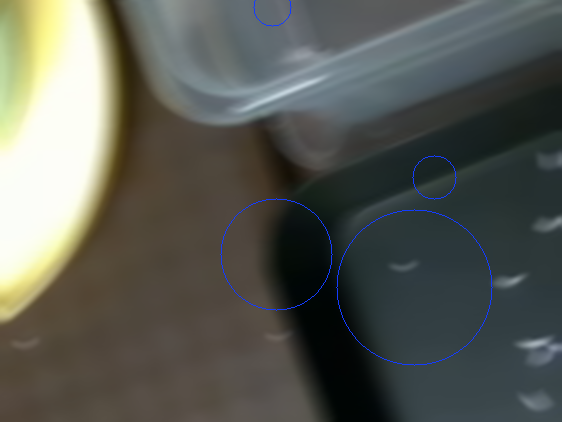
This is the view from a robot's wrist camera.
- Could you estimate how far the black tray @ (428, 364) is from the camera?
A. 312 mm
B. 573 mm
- A
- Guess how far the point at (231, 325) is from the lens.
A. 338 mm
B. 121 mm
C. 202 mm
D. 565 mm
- A
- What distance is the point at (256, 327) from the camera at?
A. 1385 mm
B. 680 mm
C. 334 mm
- C
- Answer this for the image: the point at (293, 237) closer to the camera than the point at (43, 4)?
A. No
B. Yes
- B
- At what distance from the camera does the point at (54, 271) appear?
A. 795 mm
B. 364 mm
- B
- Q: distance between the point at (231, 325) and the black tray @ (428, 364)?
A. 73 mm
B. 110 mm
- A
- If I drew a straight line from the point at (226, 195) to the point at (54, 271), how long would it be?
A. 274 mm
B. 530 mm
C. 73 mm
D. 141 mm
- C
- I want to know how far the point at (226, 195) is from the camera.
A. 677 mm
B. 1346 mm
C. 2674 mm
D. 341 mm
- D
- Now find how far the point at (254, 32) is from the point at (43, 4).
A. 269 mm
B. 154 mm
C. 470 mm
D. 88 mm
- D
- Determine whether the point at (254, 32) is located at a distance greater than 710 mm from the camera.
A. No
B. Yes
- A
